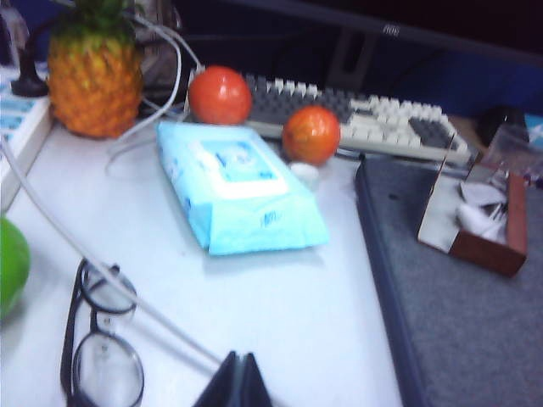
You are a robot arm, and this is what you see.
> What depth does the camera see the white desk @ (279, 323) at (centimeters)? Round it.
29 cm
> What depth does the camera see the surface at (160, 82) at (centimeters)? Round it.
53 cm
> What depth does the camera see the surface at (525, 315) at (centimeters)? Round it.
32 cm
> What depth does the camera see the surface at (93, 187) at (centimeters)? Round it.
38 cm
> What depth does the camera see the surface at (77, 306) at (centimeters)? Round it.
27 cm
